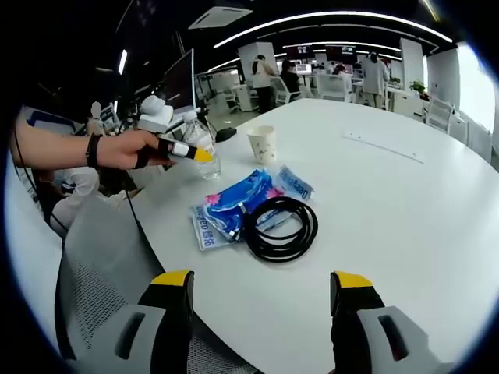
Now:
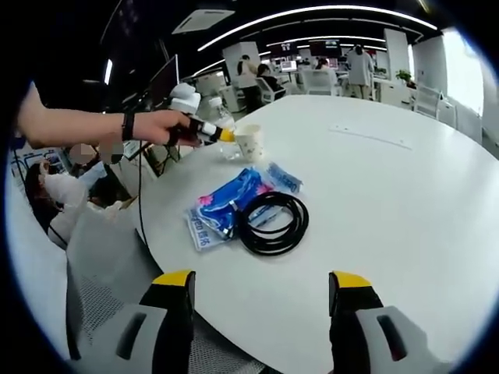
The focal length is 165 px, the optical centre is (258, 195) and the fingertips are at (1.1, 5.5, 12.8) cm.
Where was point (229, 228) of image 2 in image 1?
[236, 231]
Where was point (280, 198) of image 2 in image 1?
[290, 203]
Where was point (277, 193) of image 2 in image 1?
[287, 198]
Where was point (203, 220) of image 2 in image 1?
[208, 219]
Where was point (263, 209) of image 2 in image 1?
[272, 213]
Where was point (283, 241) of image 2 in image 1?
[290, 249]
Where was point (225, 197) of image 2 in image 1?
[234, 198]
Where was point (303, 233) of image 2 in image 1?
[311, 242]
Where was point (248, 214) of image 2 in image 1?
[256, 218]
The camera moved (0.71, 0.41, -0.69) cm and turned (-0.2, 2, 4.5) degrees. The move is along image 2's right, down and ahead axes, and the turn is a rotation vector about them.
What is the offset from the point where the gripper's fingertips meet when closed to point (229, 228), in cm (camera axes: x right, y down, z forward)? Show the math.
In image 1: (236, 231)
Lens distortion: small
With the camera's turn undone = (236, 231) rotated by (0.2, -2, -4.5) degrees = (233, 232)
Parallax in x = 233 − 229 = 4 px, too small to triangulate
Estimated depth ≈ 24.8 cm
Right of the camera ≈ -4.4 cm
Down from the camera ≈ 5.2 cm
From the fingertips = (right, down, depth) − fingertips = (-4.4, 5.2, 24.8) − (1.1, 5.5, 12.8) = (-5.5, -0.3, 12.0) cm
Would closing now pinch that exact spot? no
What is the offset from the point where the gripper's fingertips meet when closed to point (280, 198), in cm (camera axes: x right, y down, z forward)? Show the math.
In image 1: (290, 203)
Lens distortion: small
With the camera's turn undone = (290, 203) rotated by (0.2, -2, -4.5) degrees = (285, 200)
Parallax in x = 285 − 280 = 5 px, too small to triangulate
Estimated depth ≈ 27.3 cm
Right of the camera = (x − centre x) × depth / focal length = (280 − 258) × 27.3 / 165 = 3.6 cm
Down from the camera = (y − centre y) × depth / focal length = (198 − 195) × 27.3 / 165 = 0.5 cm
From the fingertips = (right, down, depth) − fingertips = (3.6, 0.5, 27.3) − (1.1, 5.5, 12.8) = (2.5, -5.0, 14.5) cm
Would closing now pinch that exact spot? no
